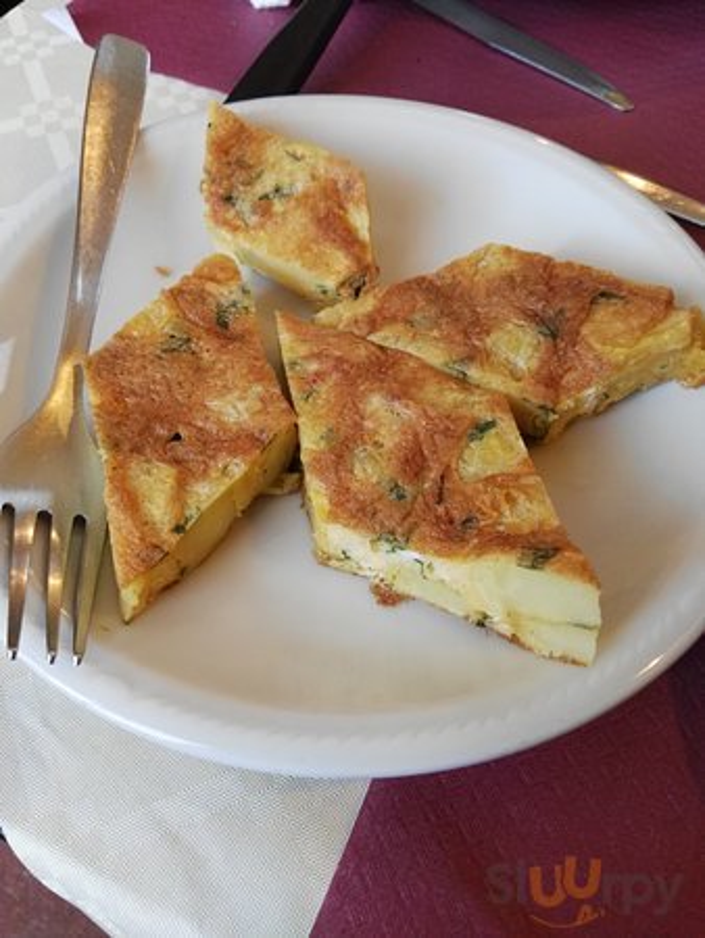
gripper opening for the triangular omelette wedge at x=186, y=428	1.8 in
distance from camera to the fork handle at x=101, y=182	15.8 in
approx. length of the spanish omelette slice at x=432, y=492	4.0 in
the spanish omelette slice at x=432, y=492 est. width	1.9 in
